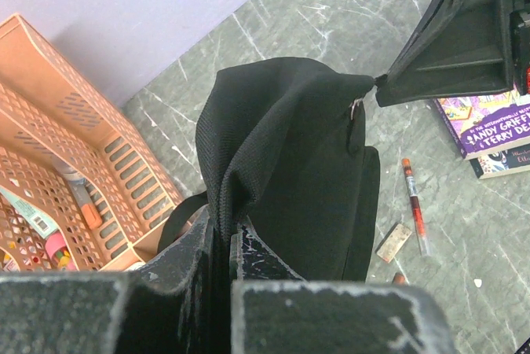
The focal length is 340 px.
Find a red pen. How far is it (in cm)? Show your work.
Location: (425, 248)
Endpoints: (404, 158), (426, 255)
Size in the image = sqrt((426 - 404)^2 + (255 - 158)^2) = 99 px
Actual size: about 14.1 cm
Distance from the camera = focal length * actual size / size in the image = 340 * 14.1 / 99 = 48.4 cm
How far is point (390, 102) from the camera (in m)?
0.250
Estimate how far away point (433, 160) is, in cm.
49.7
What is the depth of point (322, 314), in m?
0.032
